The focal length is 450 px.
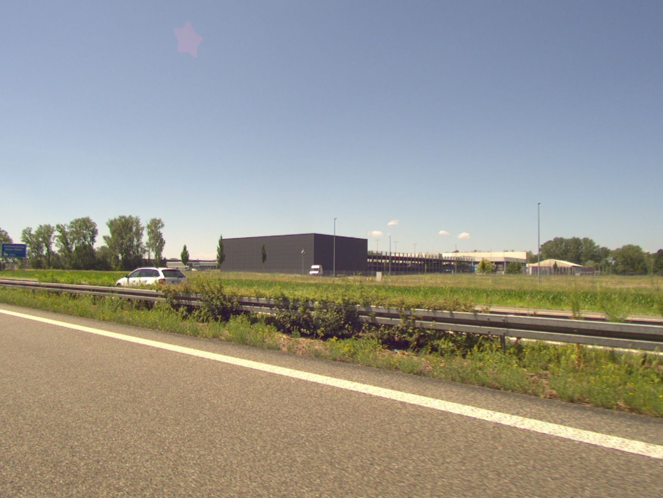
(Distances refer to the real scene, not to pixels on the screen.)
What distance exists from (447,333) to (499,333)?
35.4 inches

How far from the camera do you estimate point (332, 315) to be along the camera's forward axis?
8623 mm

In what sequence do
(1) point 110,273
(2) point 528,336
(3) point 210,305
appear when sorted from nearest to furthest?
(2) point 528,336, (3) point 210,305, (1) point 110,273

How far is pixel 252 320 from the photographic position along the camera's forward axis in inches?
408

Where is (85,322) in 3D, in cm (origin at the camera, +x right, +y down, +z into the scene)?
(-630, 183, 1096)

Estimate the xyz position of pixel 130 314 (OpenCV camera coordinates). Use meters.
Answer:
(-5.43, 1.72, 11.68)

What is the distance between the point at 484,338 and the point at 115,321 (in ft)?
28.3

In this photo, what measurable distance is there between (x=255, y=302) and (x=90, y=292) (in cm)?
821

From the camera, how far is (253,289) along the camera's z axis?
432 inches

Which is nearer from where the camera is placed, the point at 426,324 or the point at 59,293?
the point at 426,324

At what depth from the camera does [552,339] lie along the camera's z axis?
21.4 ft

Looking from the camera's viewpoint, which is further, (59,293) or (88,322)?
(59,293)

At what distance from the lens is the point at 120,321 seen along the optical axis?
10937 millimetres

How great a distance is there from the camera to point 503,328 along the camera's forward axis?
694cm

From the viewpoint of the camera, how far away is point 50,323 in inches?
422

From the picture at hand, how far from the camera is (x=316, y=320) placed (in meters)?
8.74

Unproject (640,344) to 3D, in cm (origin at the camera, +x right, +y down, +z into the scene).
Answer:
(379, 115, 601)

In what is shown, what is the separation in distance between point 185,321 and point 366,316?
5.63 meters

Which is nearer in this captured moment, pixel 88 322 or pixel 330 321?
pixel 330 321

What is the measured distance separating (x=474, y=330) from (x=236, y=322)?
6299mm

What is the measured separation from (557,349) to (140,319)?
9.01m

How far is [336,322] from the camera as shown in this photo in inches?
337

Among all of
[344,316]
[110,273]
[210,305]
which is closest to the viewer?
[344,316]
